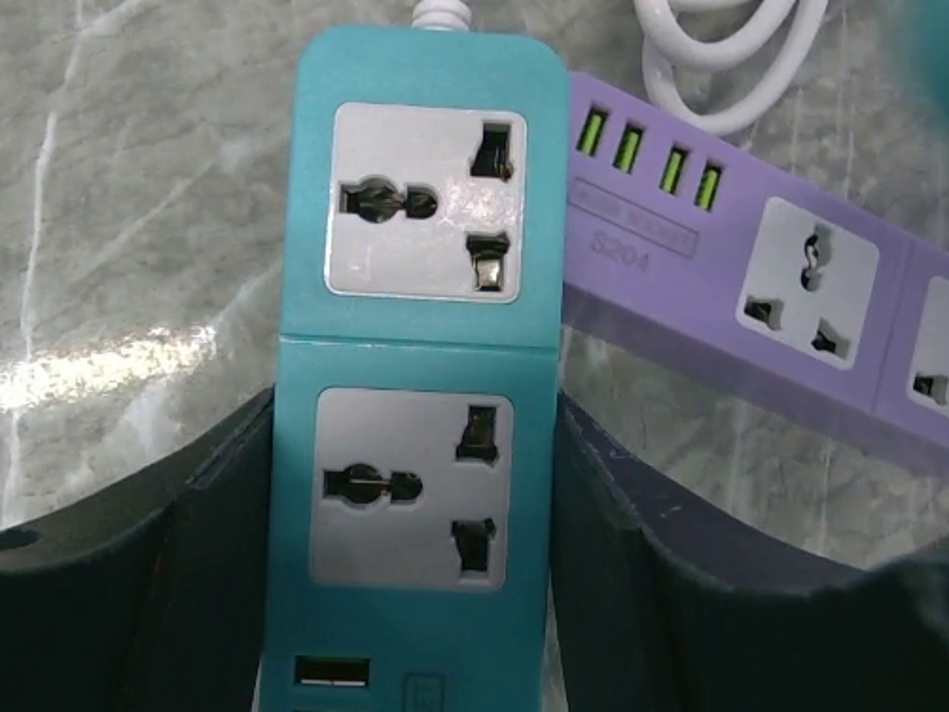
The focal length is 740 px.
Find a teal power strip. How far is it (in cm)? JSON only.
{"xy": [423, 239], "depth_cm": 12.8}
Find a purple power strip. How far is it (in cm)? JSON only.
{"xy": [811, 305], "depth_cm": 17.6}
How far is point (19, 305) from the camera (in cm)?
16.4
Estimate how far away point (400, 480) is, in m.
0.126
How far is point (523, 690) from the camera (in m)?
0.125
